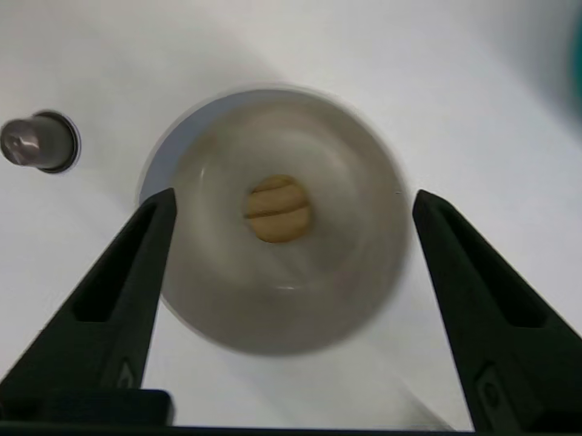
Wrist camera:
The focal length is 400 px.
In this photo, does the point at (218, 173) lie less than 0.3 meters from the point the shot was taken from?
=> Yes.
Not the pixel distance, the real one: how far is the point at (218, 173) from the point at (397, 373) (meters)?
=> 0.157
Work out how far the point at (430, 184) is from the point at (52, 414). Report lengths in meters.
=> 0.205
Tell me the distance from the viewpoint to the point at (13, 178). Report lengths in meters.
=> 0.224
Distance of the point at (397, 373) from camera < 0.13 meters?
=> No.
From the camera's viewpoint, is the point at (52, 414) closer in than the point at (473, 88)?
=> Yes.
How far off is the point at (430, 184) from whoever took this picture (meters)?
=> 0.222
